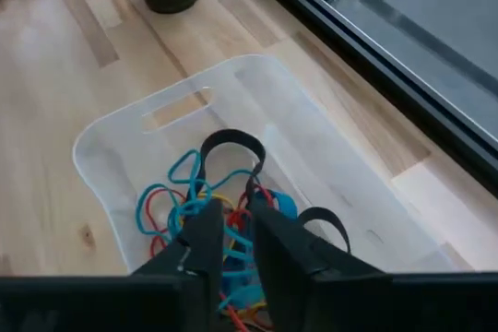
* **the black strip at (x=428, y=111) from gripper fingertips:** 0.21 metres
